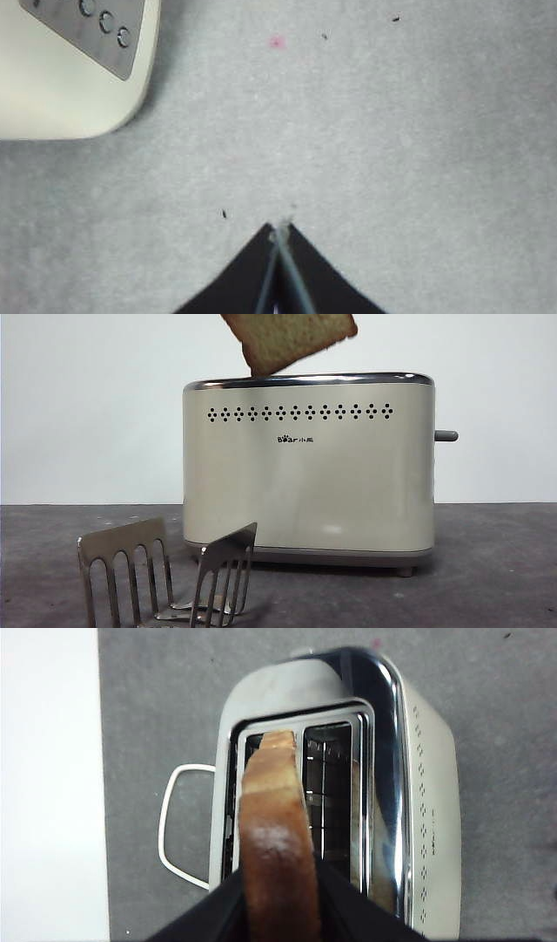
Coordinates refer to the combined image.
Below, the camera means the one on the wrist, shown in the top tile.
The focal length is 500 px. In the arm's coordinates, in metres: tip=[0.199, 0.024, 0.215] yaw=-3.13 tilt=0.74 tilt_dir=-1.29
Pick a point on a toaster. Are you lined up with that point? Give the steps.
Toaster: at (21, 35)
Where the gripper would land if lowered vertically: (358, 279)
Offset right in the picture ≈ -0.152 m
Offset up in the picture ≈ 0.111 m
Picture right, in the arm's axes = (cos(yaw), sin(yaw)) = (cos(-3.13), sin(-3.13)) = (-1.000, -0.012)
Picture up, in the arm's axes = (-sin(yaw), cos(yaw)) = (0.012, -1.000)
Move = offset right × picture right + offset up × picture up = -0.152 × (-1.000, -0.012) + 0.111 × (0.012, -1.000) = (0.153, -0.109) m
Goal = tip + move = (0.199, 0.024) + (0.153, -0.109) = (0.352, -0.085) m
Length of the move = √(0.153² + (-0.109)²) = 0.188 m
Lined up (within 0.02 m)? 0.188 ≥ 0.02, so no
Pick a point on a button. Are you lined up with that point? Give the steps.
Button: at (87, 4)
Where the gripper would land if lowered vertically: (358, 279)
Offset right in the picture ≈ -0.141 m
Offset up in the picture ≈ 0.149 m
Picture right, in the arm's axes = (cos(yaw), sin(yaw)) = (cos(-3.13), sin(-3.13)) = (-1.000, -0.012)
Picture up, in the arm's axes = (-sin(yaw), cos(yaw)) = (0.012, -1.000)
Move = offset right × picture right + offset up × picture up = -0.141 × (-1.000, -0.012) + 0.149 × (0.012, -1.000) = (0.143, -0.147) m
Goal = tip + move = (0.199, 0.024) + (0.143, -0.147) = (0.342, -0.123) m
Length of the move = √(0.143² + (-0.147)²) = 0.205 m
Lined up (within 0.02 m)? 0.205 ≥ 0.02, so no
